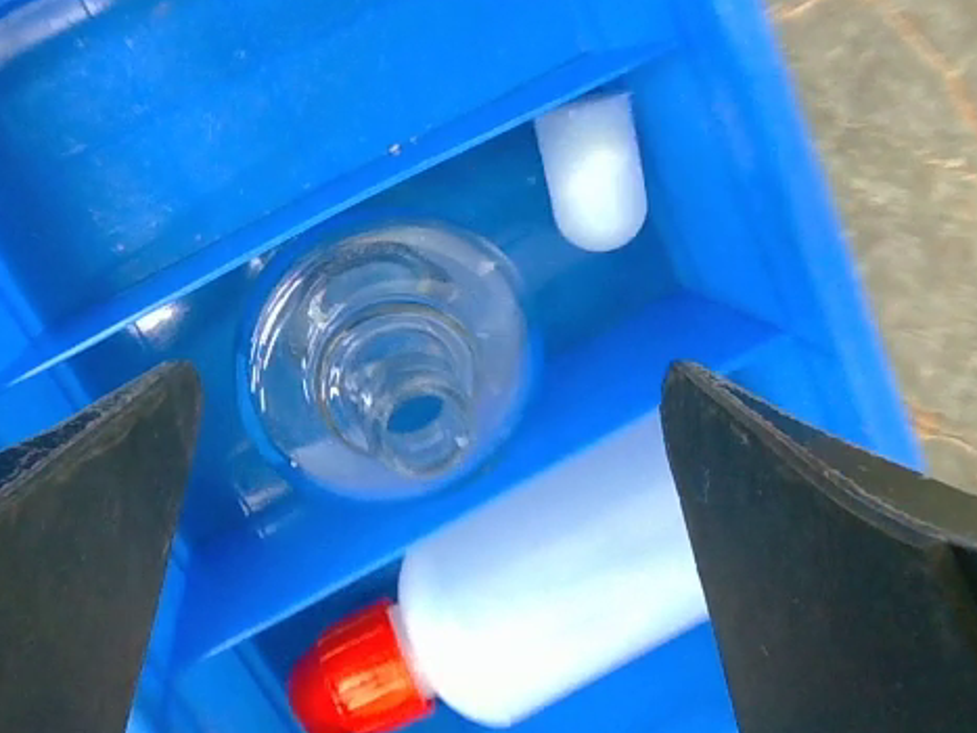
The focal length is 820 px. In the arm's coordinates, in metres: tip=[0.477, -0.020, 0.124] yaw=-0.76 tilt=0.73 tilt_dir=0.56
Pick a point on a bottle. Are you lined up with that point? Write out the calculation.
Bottle: pixel (570, 572)
Where the gripper would land if lowered straight down: (385, 326)
Gap right in the picture ≈ 0.049 m
Gap up in the picture ≈ -0.071 m
Picture right, in the arm's axes = (cos(yaw), sin(yaw)) = (cos(-0.76), sin(-0.76)) = (0.725, -0.689)
Picture up, in the arm's axes = (-sin(yaw), cos(yaw)) = (0.689, 0.725)
Move = gap right × picture right + gap up × picture up = 0.049 × (0.725, -0.689) + (-0.071) × (0.689, 0.725) = (-0.013, -0.085) m
Target = tip + move = (0.477, -0.020) + (-0.013, -0.085) = (0.464, -0.105) m
Length of the move = √((-0.013)² + (-0.085)²) = 0.086 m
Lined up (within 0.02 m)? 0.086 ≥ 0.02, so no
